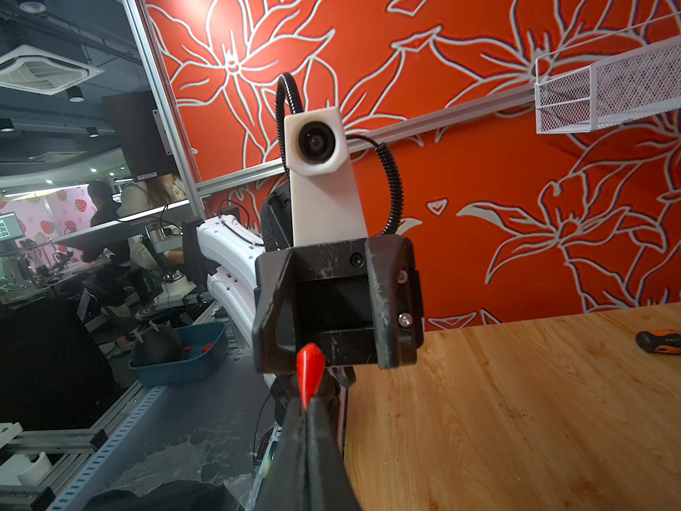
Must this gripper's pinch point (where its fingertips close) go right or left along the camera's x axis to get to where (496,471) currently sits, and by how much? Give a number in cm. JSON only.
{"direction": "right", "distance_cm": 20.8}

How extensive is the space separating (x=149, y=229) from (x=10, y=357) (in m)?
0.840

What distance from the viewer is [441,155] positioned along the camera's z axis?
0.627 meters

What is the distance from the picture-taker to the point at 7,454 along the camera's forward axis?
0.565 meters

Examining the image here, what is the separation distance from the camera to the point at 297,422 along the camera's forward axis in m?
0.081

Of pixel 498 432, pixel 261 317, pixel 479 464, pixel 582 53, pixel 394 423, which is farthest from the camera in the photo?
pixel 582 53

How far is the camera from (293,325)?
14.8 centimetres

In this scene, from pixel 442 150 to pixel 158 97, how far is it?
0.638 m

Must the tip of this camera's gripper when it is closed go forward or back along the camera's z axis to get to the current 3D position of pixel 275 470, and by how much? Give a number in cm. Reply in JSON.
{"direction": "back", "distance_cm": 3.1}

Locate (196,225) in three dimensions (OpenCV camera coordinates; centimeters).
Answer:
(-23.0, -4.4, 42.7)

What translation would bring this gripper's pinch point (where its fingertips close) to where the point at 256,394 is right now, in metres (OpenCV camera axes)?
(-0.175, 0.231, 0.508)

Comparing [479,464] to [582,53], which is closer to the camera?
[479,464]

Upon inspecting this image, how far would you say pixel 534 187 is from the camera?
0.640m

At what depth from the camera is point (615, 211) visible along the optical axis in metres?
0.649

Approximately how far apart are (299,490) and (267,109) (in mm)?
671

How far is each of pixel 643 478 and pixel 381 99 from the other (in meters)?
0.638

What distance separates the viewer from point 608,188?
636mm

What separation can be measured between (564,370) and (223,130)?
79.2 centimetres

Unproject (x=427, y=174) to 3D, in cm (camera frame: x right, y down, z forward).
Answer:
(18.2, -16.3, 64.0)

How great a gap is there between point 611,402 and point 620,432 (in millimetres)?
51

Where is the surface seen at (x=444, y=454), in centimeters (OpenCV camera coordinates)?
(14.3, 26.1, 43.0)

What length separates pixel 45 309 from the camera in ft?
3.755

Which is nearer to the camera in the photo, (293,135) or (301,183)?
(293,135)

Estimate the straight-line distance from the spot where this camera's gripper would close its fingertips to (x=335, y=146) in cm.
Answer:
11.5

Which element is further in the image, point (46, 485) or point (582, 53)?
point (582, 53)

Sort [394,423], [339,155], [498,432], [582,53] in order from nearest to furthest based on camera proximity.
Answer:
[339,155] < [498,432] < [394,423] < [582,53]

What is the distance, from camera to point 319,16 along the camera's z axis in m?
0.558
